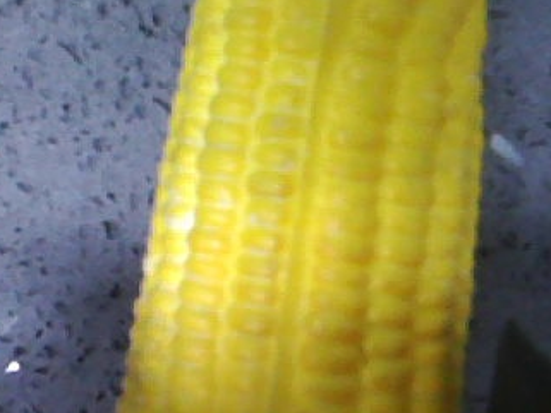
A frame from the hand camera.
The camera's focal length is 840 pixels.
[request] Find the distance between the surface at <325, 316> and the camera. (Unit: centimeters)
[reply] The surface at <325, 316> is at a depth of 11.4 cm.
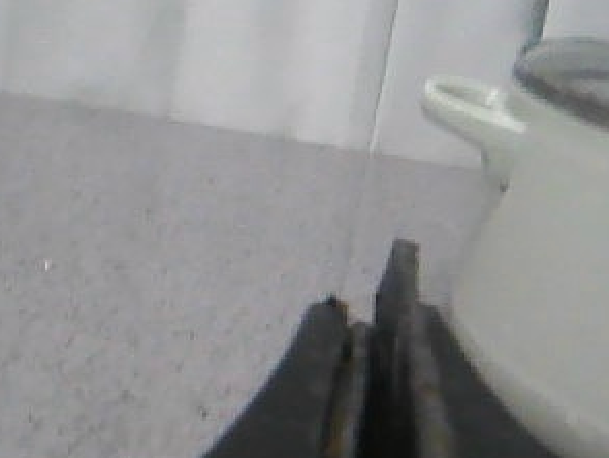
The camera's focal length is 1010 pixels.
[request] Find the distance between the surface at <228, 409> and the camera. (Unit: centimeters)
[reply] The surface at <228, 409> is at a depth of 40.1 cm.
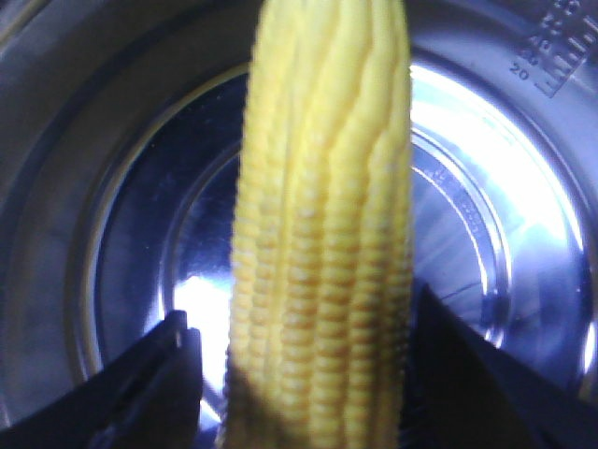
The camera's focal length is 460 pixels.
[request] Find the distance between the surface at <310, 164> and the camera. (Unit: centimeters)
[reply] The surface at <310, 164> is at a depth of 9.7 cm.
